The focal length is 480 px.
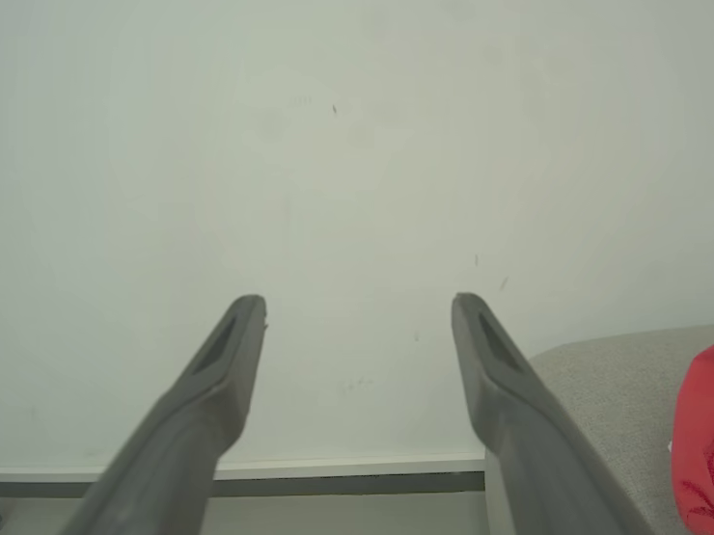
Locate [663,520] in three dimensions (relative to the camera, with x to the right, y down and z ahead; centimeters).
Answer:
(17.6, 14.5, 26.1)

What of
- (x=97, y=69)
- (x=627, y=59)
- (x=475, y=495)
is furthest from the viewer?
(x=475, y=495)

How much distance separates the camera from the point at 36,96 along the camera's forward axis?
590 mm

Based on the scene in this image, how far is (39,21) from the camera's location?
0.552m

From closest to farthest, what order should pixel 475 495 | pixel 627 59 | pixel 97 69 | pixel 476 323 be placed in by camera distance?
1. pixel 476 323
2. pixel 627 59
3. pixel 97 69
4. pixel 475 495

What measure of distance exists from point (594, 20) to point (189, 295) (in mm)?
594

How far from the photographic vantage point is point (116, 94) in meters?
0.573

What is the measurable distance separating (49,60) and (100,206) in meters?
0.187

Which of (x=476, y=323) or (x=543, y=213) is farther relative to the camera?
(x=543, y=213)

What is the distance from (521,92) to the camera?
0.500 metres

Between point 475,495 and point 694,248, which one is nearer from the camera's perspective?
point 694,248

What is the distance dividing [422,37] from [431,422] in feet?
1.652

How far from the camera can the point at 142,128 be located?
58.4 cm

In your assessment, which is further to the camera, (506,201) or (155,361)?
(155,361)

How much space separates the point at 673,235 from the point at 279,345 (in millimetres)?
517

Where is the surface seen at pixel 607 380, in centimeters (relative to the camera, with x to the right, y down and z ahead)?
(20.9, 9.5, 38.5)

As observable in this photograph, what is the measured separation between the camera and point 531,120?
1.670ft

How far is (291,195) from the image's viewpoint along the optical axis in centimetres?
58.5

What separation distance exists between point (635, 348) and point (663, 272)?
18.3 cm

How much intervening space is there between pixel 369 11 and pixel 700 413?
0.466 meters

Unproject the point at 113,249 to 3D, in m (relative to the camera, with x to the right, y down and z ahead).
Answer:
(-0.336, -0.025, 0.655)

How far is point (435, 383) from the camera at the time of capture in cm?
64.7

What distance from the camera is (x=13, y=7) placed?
55.0cm
